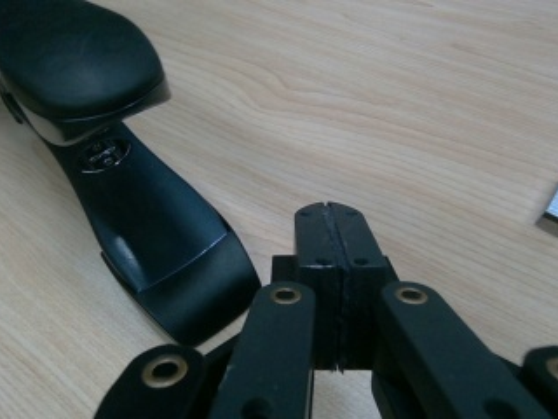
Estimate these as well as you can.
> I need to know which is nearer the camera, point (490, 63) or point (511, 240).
point (511, 240)
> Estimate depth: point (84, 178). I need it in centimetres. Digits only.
18.6
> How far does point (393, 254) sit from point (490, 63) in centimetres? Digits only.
17.5
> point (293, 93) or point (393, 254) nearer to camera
point (393, 254)
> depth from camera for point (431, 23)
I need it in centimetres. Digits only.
29.0
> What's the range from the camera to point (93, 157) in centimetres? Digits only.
19.2
